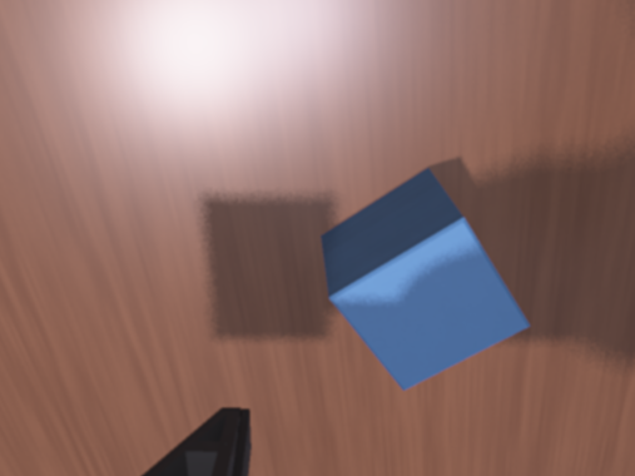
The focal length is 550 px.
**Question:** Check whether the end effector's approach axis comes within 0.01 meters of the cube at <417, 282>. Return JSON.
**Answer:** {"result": false}

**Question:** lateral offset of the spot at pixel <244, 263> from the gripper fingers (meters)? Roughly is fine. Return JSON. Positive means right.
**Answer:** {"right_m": -0.05}

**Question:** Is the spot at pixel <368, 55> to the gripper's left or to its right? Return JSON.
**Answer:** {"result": "left"}

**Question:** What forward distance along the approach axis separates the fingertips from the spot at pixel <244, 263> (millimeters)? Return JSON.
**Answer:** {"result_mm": 43}

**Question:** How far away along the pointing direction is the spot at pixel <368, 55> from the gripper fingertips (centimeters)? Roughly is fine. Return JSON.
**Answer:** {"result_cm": 4}

